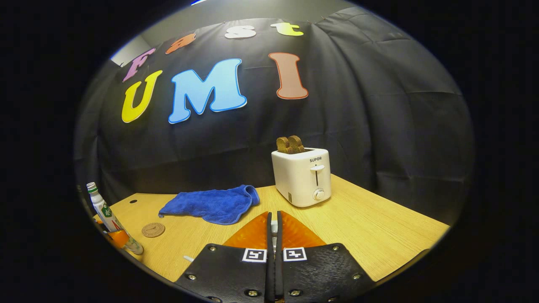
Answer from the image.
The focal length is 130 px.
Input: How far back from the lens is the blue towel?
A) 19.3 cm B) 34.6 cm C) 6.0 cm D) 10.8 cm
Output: B) 34.6 cm
